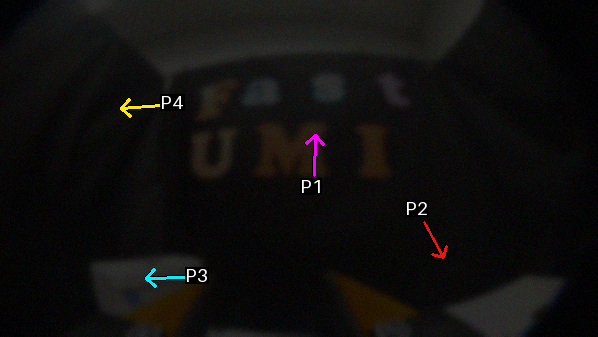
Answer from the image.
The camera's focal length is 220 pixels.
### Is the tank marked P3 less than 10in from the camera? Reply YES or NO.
NO.

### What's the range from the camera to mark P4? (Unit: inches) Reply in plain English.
Approximately 34.9in.

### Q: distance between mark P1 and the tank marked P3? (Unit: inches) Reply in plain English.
Straight line: 39.4in.

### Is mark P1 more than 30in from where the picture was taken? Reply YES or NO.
YES.

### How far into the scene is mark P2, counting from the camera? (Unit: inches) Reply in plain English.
Close to 37.0in.

